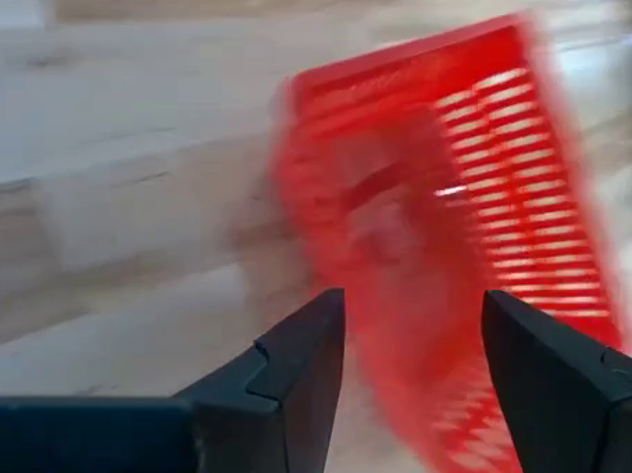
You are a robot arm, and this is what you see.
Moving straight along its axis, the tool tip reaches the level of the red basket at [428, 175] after 11.4 centimeters.
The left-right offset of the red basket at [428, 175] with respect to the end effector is 1.2 centimeters to the right.
